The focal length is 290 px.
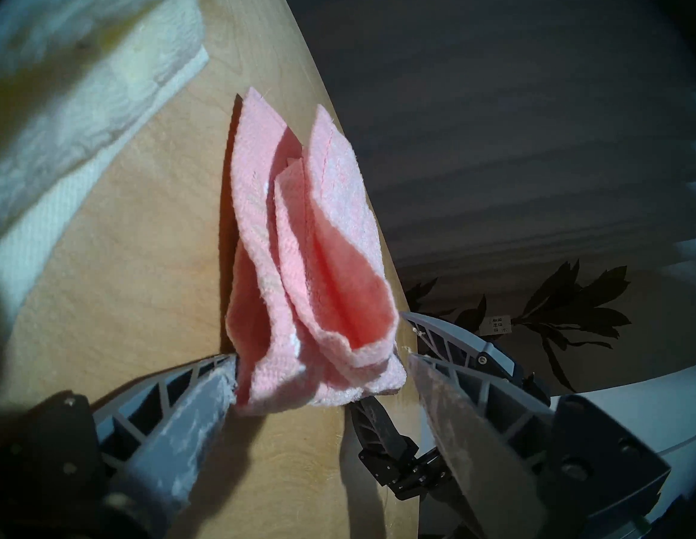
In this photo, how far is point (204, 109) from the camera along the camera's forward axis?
0.126 m

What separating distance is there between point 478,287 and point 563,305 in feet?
1.295

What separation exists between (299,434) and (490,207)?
43.41 inches

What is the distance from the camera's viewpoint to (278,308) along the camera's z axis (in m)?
0.114

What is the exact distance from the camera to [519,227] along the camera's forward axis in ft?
3.664

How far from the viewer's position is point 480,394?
0.082 m

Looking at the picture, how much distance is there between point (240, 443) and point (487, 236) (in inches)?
48.41

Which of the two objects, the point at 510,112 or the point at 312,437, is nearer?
the point at 312,437

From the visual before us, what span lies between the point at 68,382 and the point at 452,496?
22.5 centimetres

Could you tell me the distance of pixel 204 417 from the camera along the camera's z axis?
0.081 metres

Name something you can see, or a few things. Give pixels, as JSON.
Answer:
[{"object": "cream towel", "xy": [54, 127]}]

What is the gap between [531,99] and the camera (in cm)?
75.4

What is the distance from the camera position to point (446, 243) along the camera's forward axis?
121.0cm

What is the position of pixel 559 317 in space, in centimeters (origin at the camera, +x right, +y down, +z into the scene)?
(82.9, 18.5, 108.2)

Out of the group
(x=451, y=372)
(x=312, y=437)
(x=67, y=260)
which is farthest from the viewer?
(x=312, y=437)

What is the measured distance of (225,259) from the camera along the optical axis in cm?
12.7

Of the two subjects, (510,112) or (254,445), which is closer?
(254,445)

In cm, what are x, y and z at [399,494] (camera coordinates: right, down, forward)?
(4.3, 18.1, 21.4)
